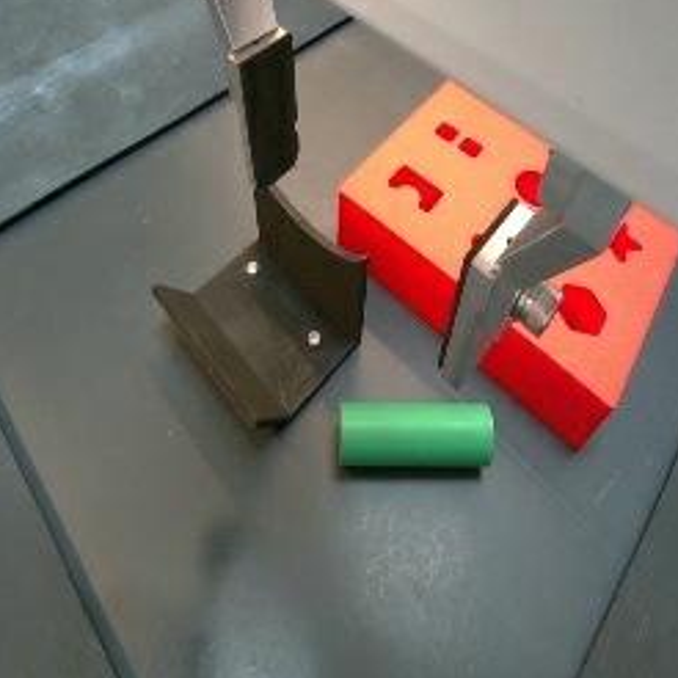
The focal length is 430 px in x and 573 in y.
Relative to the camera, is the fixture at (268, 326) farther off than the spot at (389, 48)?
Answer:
no
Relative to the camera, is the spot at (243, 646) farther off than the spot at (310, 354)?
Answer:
no
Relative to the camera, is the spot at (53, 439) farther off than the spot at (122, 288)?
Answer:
no
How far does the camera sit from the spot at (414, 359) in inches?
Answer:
13.3 in
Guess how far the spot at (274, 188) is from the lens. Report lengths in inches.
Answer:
12.9 in
